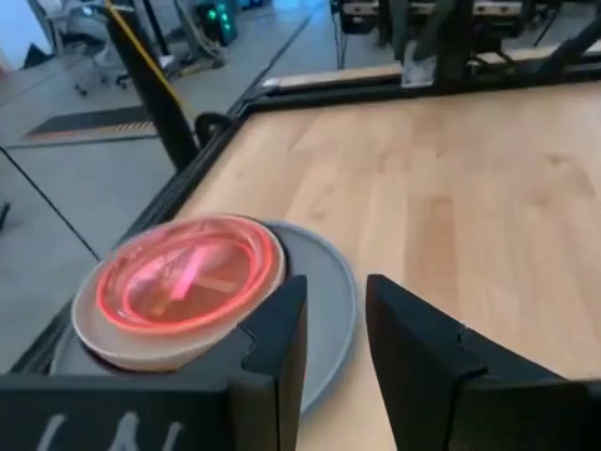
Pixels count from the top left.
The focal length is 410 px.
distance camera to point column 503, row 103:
59.3 centimeters.
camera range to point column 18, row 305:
190.6 centimeters.
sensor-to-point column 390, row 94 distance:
67.5 centimeters.
